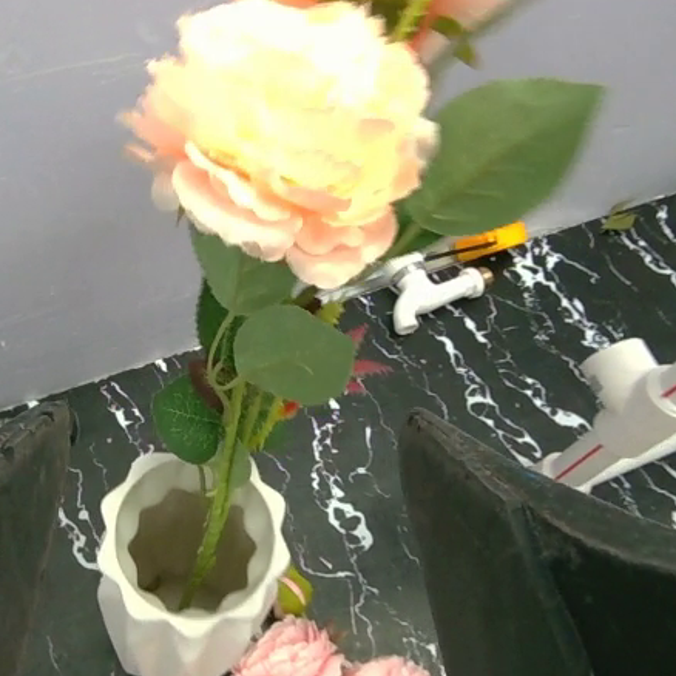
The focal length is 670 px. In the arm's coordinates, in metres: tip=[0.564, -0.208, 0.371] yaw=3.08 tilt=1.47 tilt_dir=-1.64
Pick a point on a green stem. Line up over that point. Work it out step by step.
Green stem: pixel (221, 491)
Where the gripper would land: (178, 659)
Gap right in the picture ≈ 0.007 m
Gap up in the picture ≈ 0.023 m
Picture right, in the arm's axes = (cos(yaw), sin(yaw)) = (cos(3.08), sin(3.08)) = (-0.998, 0.062)
Picture up, in the arm's axes = (-sin(yaw), cos(yaw)) = (-0.062, -0.998)
Move = gap right × picture right + gap up × picture up = 0.007 × (-0.998, 0.062) + 0.023 × (-0.062, -0.998) = (-0.008, -0.023) m
New position = tip + move = (0.564, -0.208) + (-0.008, -0.023) = (0.556, -0.231) m
Length of the move = √((-0.008)² + (-0.023)²) = 0.024 m
Lined up before moving (within 0.02 m)? 0.024 ≥ 0.02, so no
